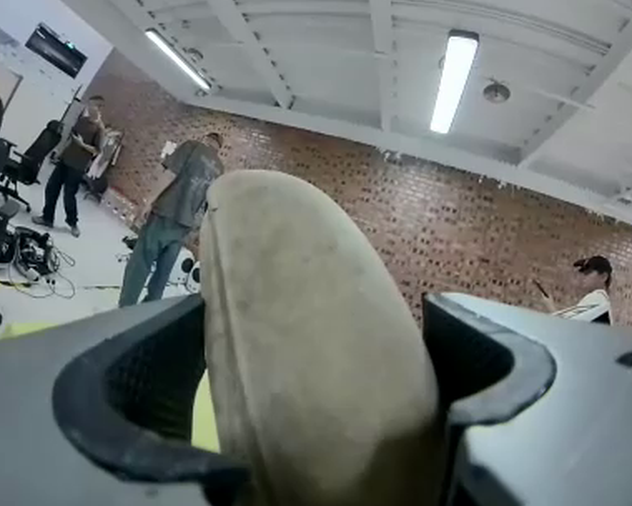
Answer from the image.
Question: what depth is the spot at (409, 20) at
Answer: About 127.0 cm.

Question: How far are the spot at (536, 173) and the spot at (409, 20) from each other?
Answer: About 228.7 cm.

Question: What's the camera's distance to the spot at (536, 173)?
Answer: About 227.3 cm.

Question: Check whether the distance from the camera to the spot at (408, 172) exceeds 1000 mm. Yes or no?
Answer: Yes.

